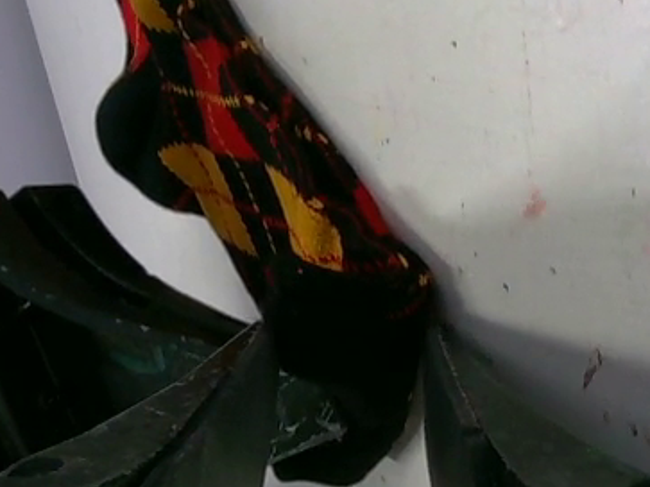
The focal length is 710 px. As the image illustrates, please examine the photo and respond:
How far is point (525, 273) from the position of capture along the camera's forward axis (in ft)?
0.382

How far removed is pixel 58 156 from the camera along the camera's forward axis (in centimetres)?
67.6

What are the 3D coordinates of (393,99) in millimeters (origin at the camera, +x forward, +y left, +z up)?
(139, -14, 28)

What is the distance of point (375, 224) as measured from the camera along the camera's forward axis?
0.154 metres

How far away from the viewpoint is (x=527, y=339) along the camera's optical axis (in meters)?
0.121

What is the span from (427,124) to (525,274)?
34 mm

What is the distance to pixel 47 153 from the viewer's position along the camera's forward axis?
0.673 metres

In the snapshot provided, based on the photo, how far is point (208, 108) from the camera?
7.99 inches

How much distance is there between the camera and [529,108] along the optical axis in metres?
0.105

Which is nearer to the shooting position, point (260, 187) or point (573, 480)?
point (573, 480)

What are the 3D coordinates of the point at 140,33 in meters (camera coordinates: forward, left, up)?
(0.224, 0.057, 0.066)

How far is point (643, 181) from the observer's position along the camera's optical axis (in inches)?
3.51

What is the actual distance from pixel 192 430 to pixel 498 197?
62 mm

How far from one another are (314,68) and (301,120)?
1.3 cm

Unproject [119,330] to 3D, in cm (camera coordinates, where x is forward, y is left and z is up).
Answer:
(18.1, 5.2, -2.2)

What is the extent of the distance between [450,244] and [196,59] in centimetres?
10.3

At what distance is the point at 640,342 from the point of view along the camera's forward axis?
9.8 centimetres

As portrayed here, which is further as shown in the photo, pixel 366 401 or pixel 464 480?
pixel 366 401

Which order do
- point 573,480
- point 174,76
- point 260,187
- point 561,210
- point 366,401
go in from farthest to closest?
point 174,76, point 260,187, point 366,401, point 561,210, point 573,480

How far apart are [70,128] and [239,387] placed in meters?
0.550

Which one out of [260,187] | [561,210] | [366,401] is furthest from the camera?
[260,187]

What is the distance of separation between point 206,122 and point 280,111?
4.2 cm
